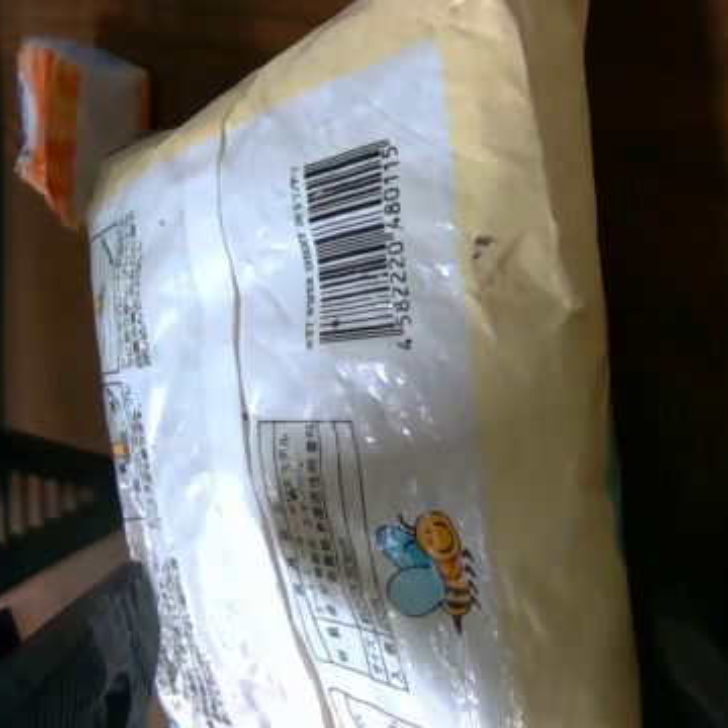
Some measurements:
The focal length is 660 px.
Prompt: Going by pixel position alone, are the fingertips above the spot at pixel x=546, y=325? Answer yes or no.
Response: No.

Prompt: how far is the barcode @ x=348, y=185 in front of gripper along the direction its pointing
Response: 10 mm.

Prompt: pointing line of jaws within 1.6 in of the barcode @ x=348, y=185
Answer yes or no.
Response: No.

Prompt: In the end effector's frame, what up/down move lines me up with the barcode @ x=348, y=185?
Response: Up 57 mm.

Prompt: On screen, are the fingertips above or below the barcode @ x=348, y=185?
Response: Below.

